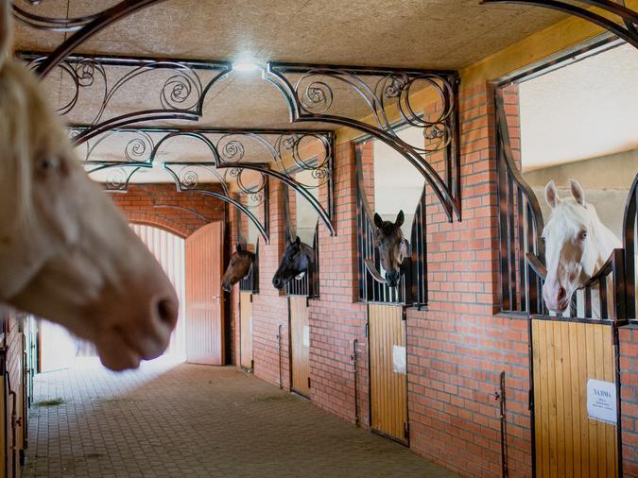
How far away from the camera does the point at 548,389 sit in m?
4.79

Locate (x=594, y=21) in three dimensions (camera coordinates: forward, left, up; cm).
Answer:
(324, -119, 94)

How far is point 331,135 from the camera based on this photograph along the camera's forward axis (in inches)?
340

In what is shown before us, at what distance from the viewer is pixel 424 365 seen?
251 inches

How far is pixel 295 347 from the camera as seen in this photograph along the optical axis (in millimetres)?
10047

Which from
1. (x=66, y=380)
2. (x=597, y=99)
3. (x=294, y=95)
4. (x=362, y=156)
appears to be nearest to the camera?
(x=294, y=95)

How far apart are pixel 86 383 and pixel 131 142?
5118mm

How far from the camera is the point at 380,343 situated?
286 inches

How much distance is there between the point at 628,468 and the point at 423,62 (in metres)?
3.12

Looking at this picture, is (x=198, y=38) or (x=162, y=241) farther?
(x=162, y=241)

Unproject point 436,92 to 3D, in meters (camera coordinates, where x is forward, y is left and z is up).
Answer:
(6.22, -0.96, 1.20)

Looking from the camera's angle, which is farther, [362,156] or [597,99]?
[362,156]

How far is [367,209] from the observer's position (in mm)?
7770

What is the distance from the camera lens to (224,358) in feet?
45.2

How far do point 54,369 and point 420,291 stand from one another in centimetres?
970

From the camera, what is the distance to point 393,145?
573cm

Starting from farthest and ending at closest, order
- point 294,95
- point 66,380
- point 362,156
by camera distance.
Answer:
point 66,380 → point 362,156 → point 294,95

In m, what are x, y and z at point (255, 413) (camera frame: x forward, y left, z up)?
(8.80, 0.71, -1.97)

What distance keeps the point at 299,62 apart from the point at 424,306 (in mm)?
2257

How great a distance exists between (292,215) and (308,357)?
230 cm

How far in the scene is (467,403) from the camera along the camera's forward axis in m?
5.70

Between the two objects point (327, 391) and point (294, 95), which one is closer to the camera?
point (294, 95)

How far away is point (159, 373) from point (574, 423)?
31.4 feet
